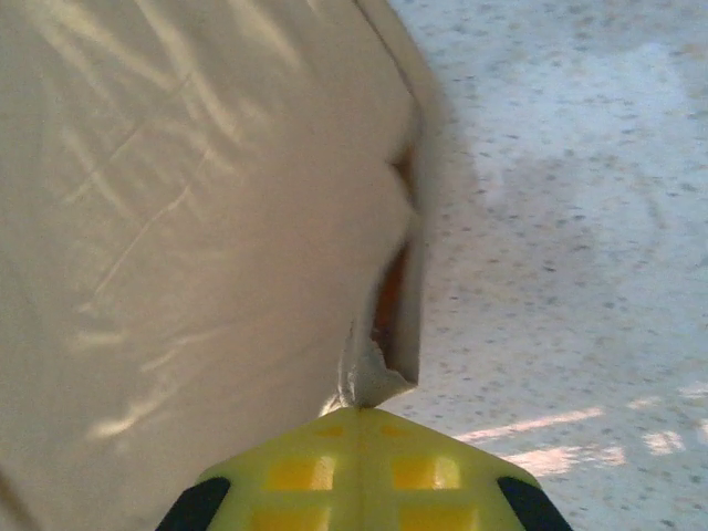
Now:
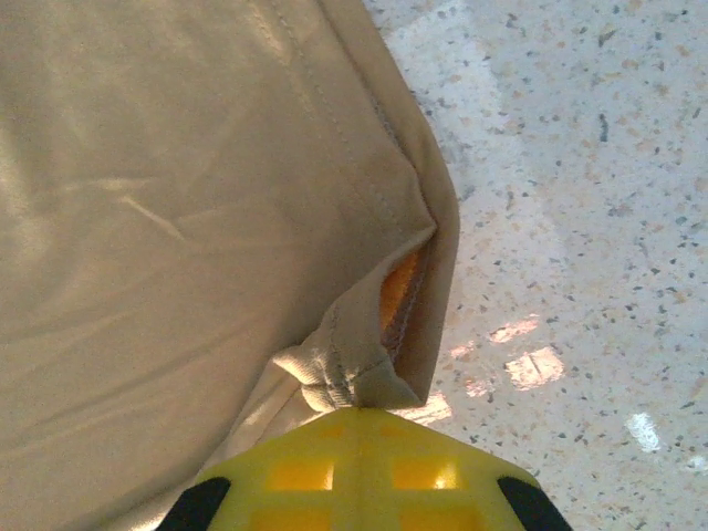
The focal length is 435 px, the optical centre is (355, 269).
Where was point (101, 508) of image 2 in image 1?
hidden
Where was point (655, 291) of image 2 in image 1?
out of view
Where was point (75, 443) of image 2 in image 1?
hidden
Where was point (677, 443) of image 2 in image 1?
out of view
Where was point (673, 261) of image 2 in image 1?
out of view
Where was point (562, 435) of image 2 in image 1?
out of view
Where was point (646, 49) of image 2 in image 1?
out of view
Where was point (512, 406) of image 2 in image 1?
out of view
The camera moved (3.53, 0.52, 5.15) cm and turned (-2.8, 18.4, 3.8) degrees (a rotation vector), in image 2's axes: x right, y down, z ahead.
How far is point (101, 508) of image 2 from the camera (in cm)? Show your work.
Match in image 1: hidden, so can't triangulate
Estimated depth ~ 16.8 cm
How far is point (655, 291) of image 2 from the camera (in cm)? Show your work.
Match in image 1: out of view, so can't triangulate
Estimated depth ~ 13.6 cm
